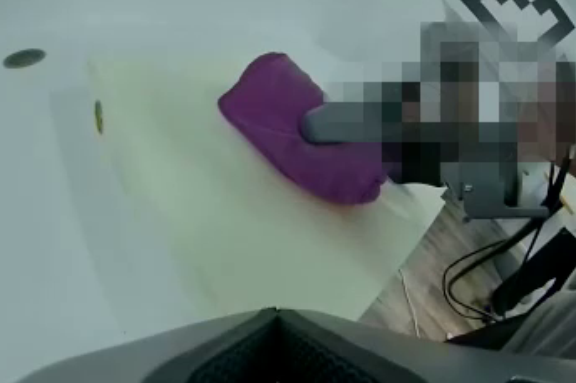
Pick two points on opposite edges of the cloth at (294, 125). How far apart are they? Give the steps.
Physical size: about 14.5 cm
Edges: (241, 75), (373, 199)
Size in the image = sqrt((373 - 241)^2 + (199 - 75)^2) = 181 px
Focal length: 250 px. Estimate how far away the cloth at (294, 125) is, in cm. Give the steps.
Distance = focal length * physical size / size in the image = 250 * 14.5 / 181 = 20.0 cm
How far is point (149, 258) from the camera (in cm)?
17.3
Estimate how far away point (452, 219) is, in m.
1.942
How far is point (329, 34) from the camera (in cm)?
81.4
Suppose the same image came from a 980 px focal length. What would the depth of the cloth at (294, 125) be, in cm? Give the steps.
Distance = focal length * physical size / size in the image = 980 * 14.5 / 181 = 78.5 cm
